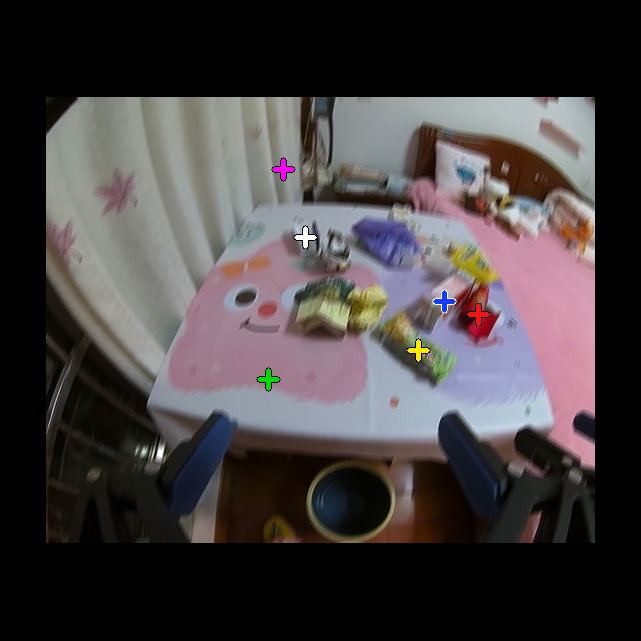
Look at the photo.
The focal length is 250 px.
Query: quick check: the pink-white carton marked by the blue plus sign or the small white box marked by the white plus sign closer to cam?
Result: The pink-white carton
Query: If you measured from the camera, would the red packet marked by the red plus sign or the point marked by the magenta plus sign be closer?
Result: The red packet marked by the red plus sign
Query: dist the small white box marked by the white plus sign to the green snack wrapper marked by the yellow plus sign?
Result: Around 13.0 inches
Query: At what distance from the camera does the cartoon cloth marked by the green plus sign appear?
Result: Around 13.1 inches
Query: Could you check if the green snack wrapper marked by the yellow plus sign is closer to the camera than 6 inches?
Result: No
